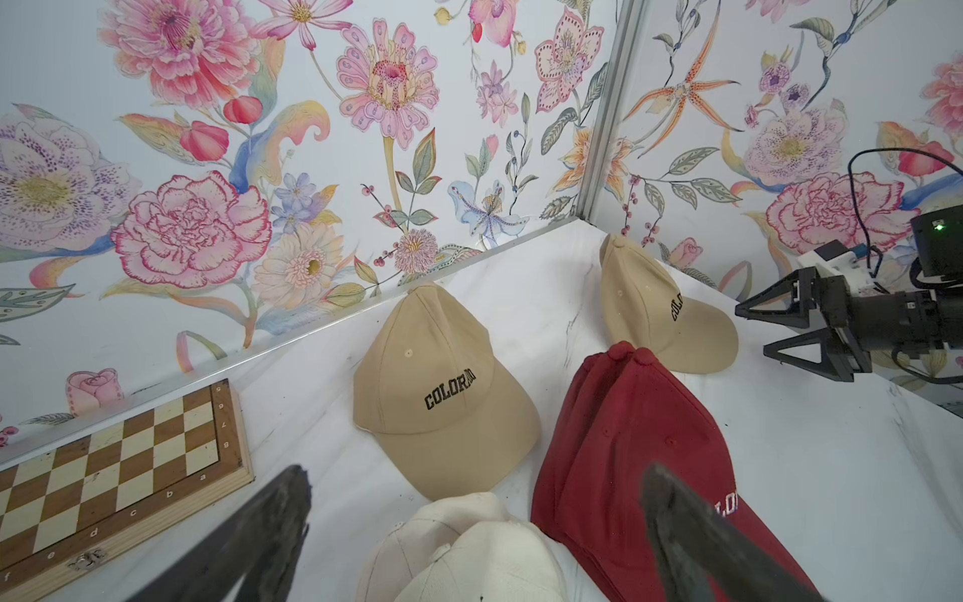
- How far apart are the fingertips and the checkered wooden chessboard near <115, 468> (cm)?
- 41.8 centimetres
